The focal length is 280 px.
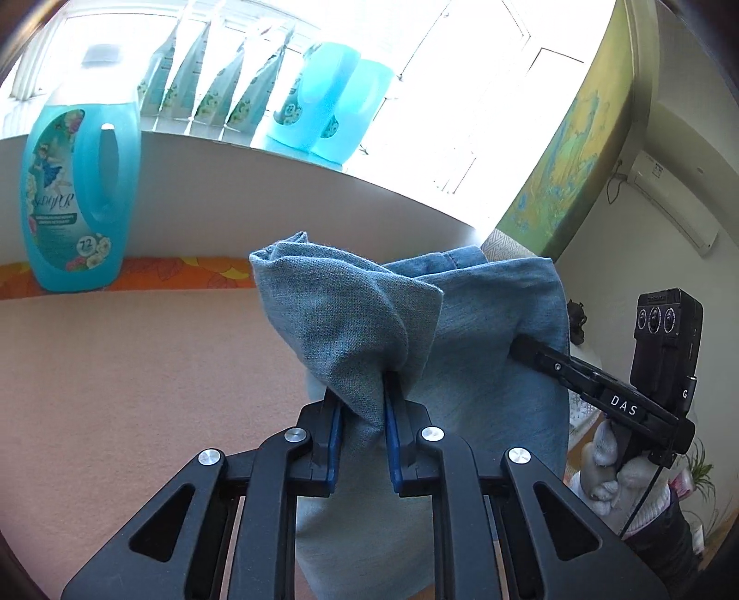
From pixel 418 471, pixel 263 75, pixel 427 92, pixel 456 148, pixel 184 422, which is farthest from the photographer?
pixel 456 148

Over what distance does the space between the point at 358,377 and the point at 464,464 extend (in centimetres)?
4.9

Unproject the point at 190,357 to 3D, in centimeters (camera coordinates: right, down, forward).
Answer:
(-18.2, 5.0, 25.3)

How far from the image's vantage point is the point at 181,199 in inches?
11.23

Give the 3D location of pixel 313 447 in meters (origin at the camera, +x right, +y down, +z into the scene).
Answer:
(-0.015, 0.040, 0.075)

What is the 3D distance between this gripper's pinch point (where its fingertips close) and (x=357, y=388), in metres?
0.032

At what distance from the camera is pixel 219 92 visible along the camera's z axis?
0.309m

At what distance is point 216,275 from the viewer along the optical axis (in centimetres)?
35.6

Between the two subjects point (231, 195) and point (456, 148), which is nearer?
point (231, 195)

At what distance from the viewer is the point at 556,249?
5.135 ft

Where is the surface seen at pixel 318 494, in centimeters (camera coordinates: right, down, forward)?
(-1.3, 5.1, 6.5)

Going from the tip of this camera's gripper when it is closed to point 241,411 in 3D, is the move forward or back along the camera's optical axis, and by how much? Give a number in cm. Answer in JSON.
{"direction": "forward", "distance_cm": 11.2}

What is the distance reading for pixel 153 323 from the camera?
249mm

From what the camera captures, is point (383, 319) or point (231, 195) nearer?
point (383, 319)

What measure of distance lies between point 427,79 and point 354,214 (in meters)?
1.182

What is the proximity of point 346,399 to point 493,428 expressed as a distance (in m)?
0.145

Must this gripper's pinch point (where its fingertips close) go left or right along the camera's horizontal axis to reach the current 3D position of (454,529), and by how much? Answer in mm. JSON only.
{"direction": "right", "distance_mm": 19}

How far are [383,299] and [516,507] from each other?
0.076 metres

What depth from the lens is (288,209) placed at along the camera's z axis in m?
0.397

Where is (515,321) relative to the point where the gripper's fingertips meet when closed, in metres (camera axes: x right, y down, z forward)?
(0.114, -0.025, 0.065)

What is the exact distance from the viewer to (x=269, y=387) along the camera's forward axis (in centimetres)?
28.3

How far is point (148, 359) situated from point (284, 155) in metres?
0.298

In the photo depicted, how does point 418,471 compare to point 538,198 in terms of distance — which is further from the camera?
point 538,198

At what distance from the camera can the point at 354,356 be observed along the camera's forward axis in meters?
0.094

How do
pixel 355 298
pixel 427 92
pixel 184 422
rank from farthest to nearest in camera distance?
pixel 427 92
pixel 184 422
pixel 355 298

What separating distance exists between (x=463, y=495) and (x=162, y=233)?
40.5 centimetres

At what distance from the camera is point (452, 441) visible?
0.239 ft
